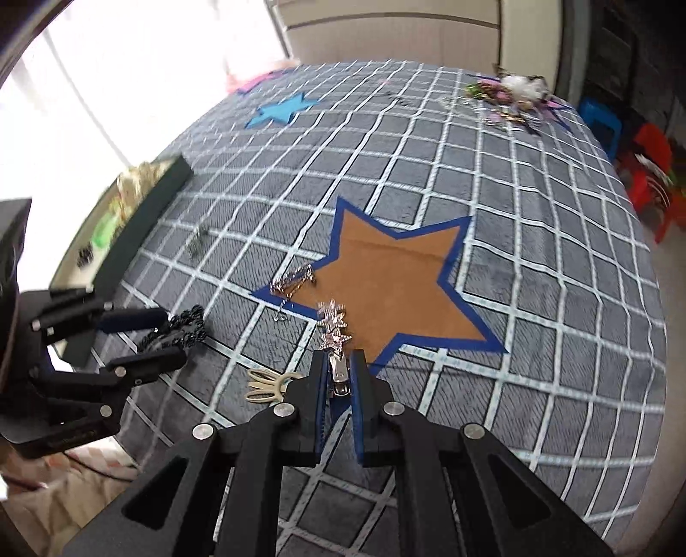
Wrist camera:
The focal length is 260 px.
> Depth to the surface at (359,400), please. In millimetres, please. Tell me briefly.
Looks like 85 millimeters.
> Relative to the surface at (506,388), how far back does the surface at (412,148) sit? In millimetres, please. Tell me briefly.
105 millimeters behind.
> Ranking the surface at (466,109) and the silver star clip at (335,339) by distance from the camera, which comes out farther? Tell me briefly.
The surface at (466,109).
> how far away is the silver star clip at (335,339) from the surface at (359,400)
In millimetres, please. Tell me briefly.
Roughly 64 millimeters in a straight line.
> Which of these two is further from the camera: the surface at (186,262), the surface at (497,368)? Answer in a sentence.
The surface at (186,262) is further.
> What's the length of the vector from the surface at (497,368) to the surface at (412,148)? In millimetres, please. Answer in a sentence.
I get 211 millimeters.
